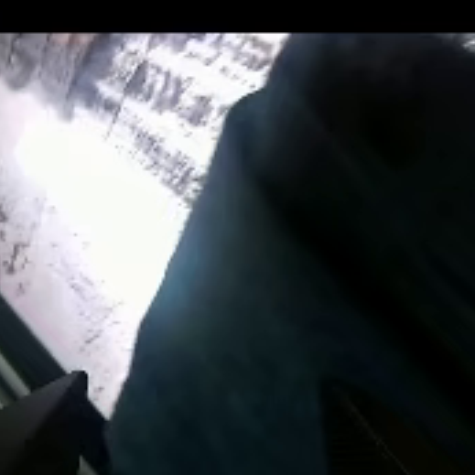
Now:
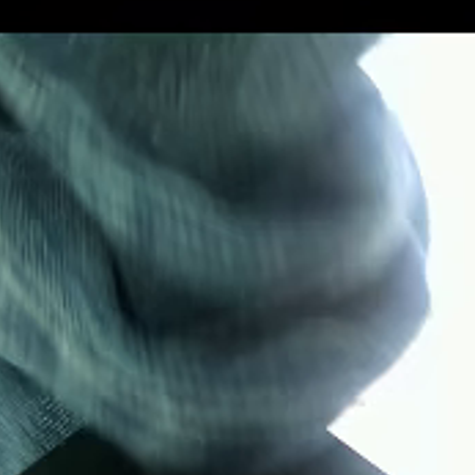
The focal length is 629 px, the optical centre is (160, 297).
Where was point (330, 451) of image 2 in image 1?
on the gripper
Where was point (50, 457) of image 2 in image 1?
on the gripper
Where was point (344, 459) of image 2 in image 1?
on the gripper
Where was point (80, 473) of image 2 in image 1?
on the gripper
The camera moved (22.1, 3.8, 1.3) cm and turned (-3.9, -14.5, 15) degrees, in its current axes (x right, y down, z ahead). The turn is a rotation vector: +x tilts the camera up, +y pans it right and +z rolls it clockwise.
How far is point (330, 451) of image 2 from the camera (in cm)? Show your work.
Match in image 1: it moves with the camera, so can't triangulate
Estimated depth ≈ 11.6 cm
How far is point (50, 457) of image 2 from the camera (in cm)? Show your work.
Match in image 1: it moves with the camera, so can't triangulate
Estimated depth ≈ 11.2 cm
